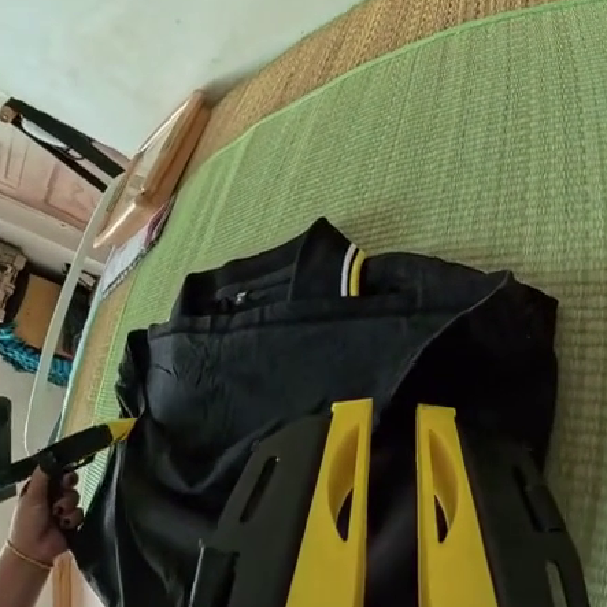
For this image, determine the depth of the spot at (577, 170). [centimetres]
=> Around 21.1 centimetres.
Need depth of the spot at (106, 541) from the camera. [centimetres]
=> Around 42.8 centimetres.
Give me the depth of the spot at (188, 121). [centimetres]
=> Around 87.2 centimetres.
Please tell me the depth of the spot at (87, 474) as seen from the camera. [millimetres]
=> Around 653 millimetres.
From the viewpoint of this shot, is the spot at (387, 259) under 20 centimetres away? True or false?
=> False.
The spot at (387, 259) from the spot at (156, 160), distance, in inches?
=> Around 28.4 inches.
